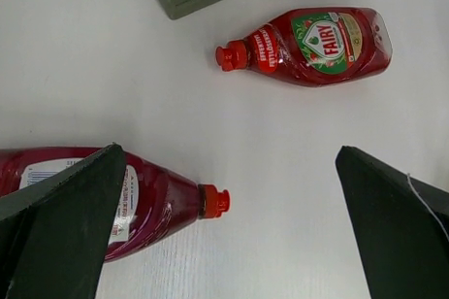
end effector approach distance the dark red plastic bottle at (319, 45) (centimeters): 23.3
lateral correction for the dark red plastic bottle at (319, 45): right
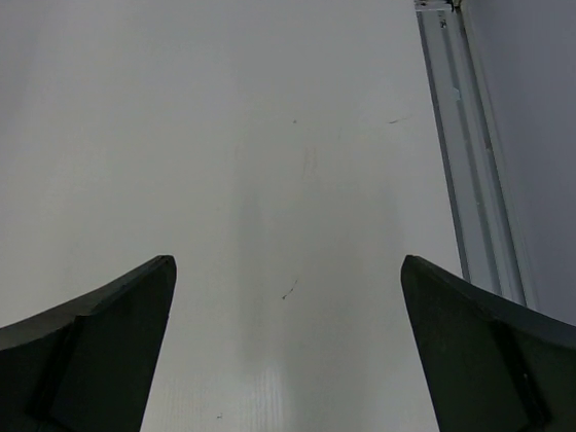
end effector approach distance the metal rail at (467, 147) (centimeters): 27.1
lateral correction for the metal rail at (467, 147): right
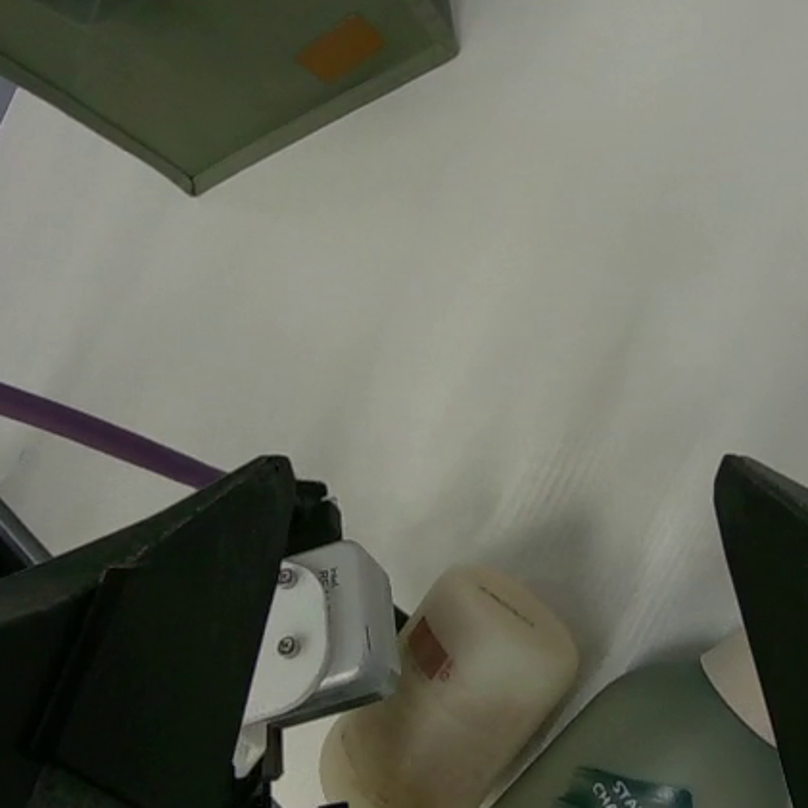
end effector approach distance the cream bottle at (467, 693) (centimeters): 2.1
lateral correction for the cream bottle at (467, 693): left
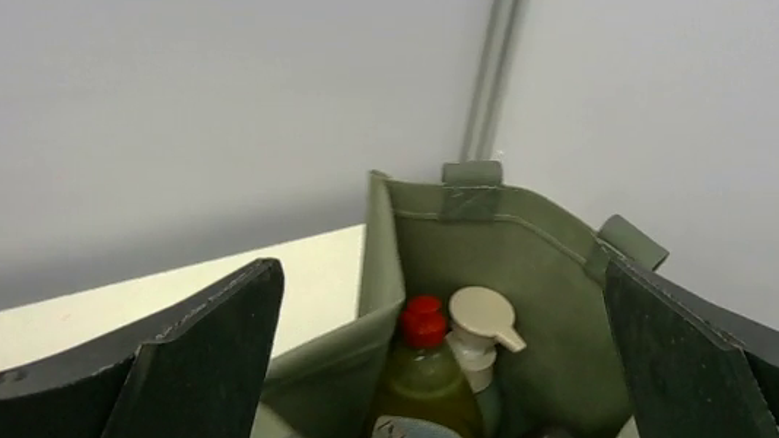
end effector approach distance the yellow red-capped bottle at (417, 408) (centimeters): 5.9
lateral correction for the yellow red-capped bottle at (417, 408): left
